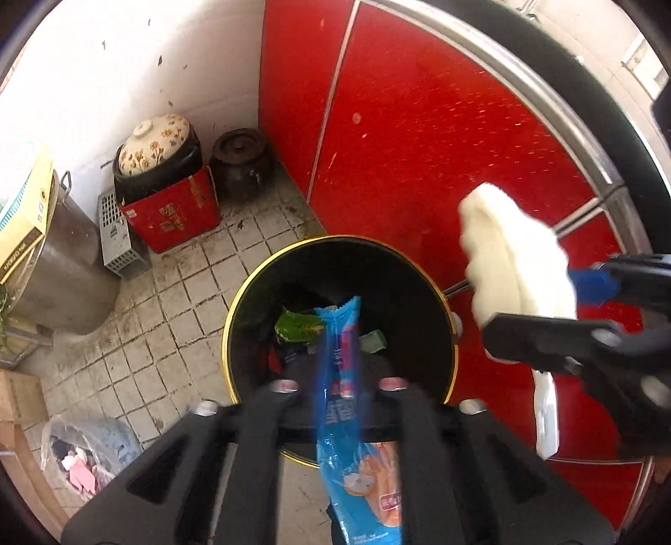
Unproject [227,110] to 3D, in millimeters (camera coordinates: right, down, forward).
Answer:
(-347, -521, 655)

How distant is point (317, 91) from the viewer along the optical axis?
42.1cm

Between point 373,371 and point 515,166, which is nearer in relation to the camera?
point 373,371

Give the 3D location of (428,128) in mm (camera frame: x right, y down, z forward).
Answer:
(115, -180, 273)

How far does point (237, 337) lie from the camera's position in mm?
243

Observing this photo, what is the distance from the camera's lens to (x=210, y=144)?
0.738m

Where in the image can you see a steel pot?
(54, 260)

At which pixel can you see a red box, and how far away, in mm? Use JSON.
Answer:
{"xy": [167, 210], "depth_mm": 571}

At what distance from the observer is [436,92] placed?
9.11 inches

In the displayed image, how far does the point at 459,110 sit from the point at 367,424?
30.1 cm

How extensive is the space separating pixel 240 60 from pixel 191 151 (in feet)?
1.037

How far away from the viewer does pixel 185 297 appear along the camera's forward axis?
0.679 meters

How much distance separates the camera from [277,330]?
39.6 centimetres

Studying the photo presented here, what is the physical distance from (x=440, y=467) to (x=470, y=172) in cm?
29.6

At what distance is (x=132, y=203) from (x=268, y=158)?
0.425m

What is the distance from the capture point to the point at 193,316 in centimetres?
66.6

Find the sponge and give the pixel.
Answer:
(512, 268)

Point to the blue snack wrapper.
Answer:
(338, 365)

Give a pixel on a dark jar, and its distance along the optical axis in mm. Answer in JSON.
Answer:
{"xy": [240, 155], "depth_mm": 661}

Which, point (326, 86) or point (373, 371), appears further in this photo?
point (326, 86)

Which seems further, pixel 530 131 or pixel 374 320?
pixel 374 320

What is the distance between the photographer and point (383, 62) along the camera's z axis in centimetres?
26.2
